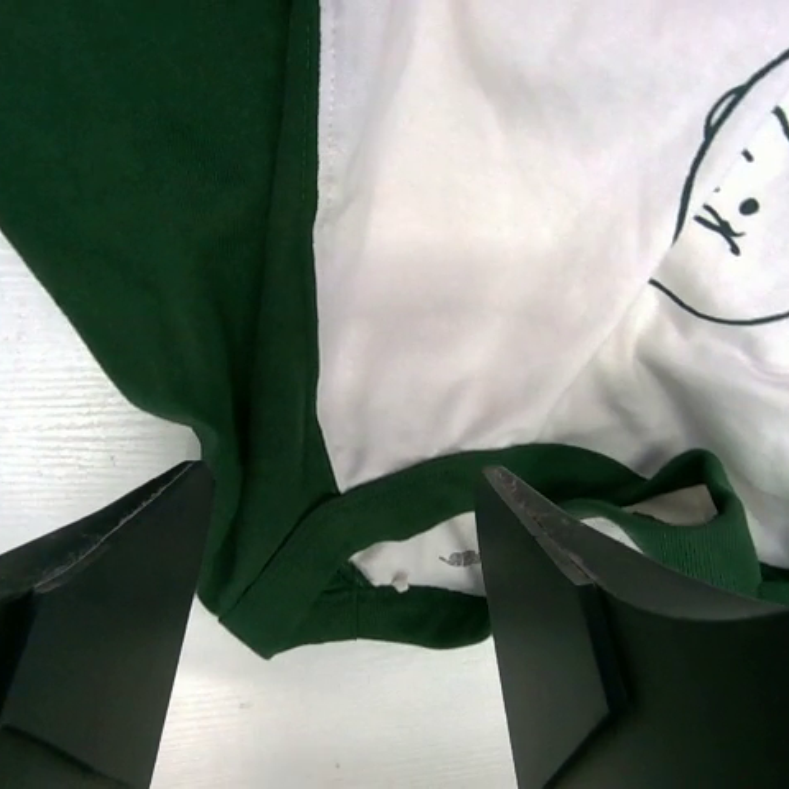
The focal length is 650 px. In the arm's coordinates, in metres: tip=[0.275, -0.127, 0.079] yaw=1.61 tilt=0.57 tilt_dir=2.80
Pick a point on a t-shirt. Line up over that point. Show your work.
T-shirt: pixel (400, 245)
Spot straight below the gripper: (303, 394)
Error right in the picture ≈ 0.032 m
Error up in the picture ≈ 0.045 m
Picture right, in the arm's axes = (cos(yaw), sin(yaw)) = (cos(1.61), sin(1.61)) = (-0.039, 0.999)
Picture up, in the arm's axes = (-sin(yaw), cos(yaw)) = (-0.999, -0.039)
Move = error right × picture right + error up × picture up = 0.032 × (-0.039, 0.999) + 0.045 × (-0.999, -0.039) = (-0.046, 0.030) m
New position = tip + move = (0.275, -0.127) + (-0.046, 0.030) = (0.229, -0.097) m
Length of the move = √((-0.046)² + 0.030²) = 0.055 m
Lined up already (within 0.02 m)? 0.055 ≥ 0.02, so no
